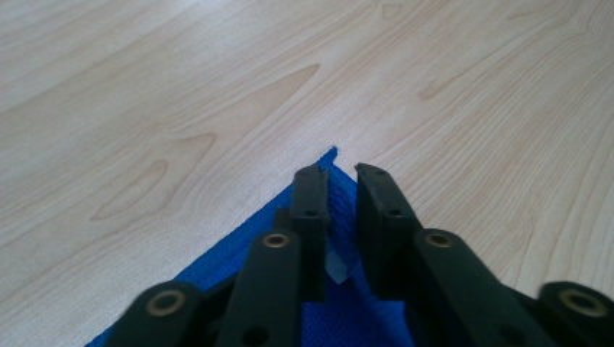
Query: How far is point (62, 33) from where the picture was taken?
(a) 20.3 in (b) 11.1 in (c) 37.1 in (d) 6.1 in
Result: d
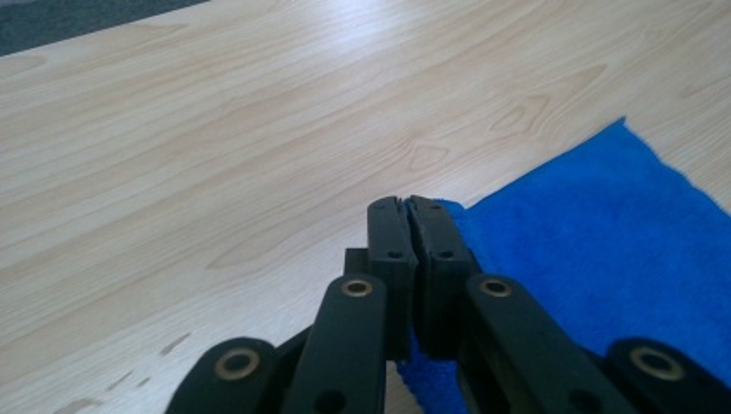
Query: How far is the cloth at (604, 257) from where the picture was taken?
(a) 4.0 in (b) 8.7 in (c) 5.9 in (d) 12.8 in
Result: b
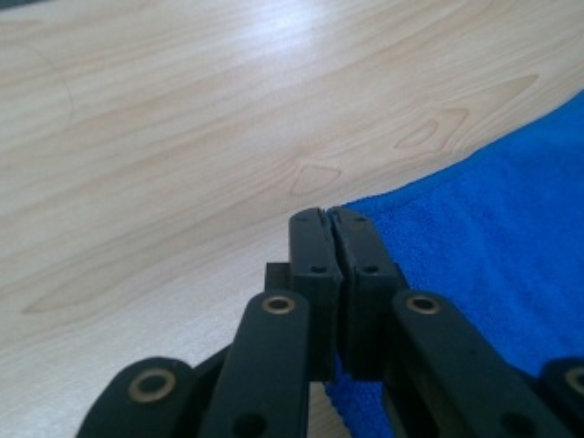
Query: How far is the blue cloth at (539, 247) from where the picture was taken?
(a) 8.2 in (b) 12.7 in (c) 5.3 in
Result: a
